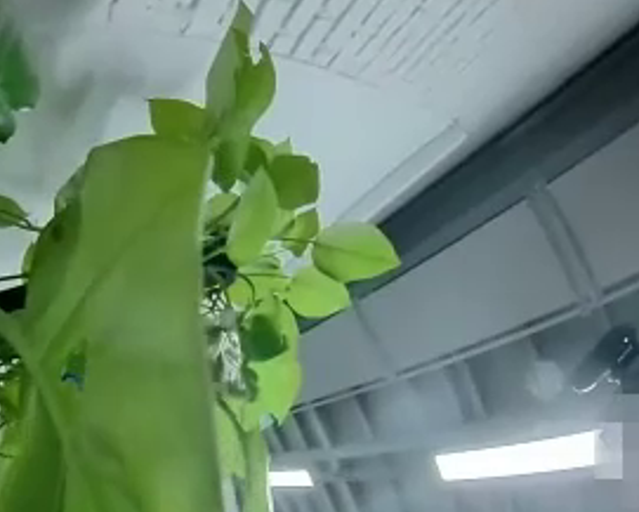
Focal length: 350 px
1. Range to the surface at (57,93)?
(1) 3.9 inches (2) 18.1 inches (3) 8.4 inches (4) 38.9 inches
(2) 18.1 inches
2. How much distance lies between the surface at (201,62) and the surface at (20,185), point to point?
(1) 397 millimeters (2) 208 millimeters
(1) 397 millimeters
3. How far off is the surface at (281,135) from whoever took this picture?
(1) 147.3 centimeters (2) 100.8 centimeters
(2) 100.8 centimeters
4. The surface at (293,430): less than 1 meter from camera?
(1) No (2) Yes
(1) No
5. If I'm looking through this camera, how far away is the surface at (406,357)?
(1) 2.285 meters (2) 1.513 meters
(1) 2.285 meters
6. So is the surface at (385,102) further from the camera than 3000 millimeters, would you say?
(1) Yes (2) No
(2) No
